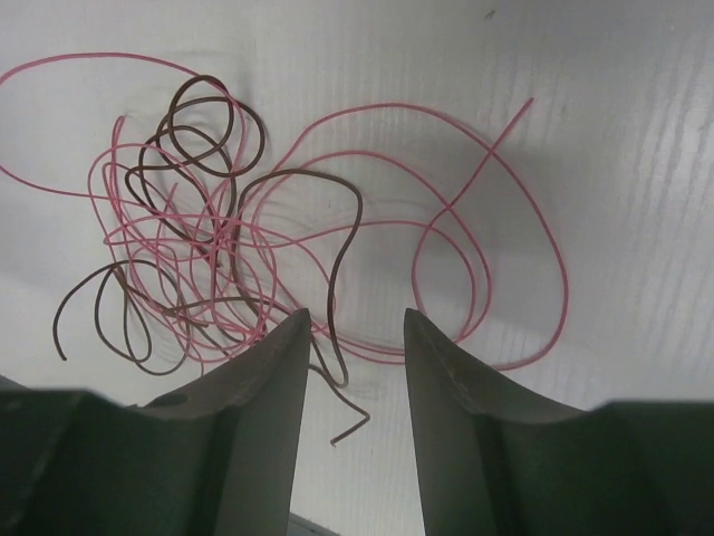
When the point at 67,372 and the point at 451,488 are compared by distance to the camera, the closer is the point at 451,488.
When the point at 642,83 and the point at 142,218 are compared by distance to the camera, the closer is the point at 642,83.
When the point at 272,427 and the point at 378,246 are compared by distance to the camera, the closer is the point at 272,427.
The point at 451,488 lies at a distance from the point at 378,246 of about 0.125 meters.
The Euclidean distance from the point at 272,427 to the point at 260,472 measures 0.011 meters.
